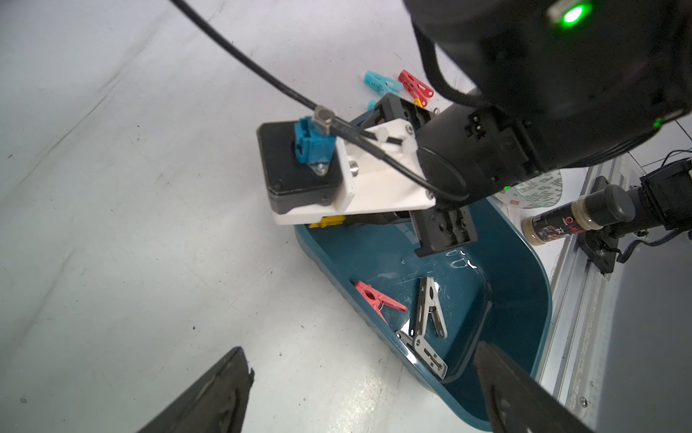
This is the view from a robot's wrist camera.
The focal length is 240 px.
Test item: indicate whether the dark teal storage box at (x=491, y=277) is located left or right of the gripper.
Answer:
Right.
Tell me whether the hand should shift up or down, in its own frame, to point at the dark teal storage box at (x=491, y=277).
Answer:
Down.
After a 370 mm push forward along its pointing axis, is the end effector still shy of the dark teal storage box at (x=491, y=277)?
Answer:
No.
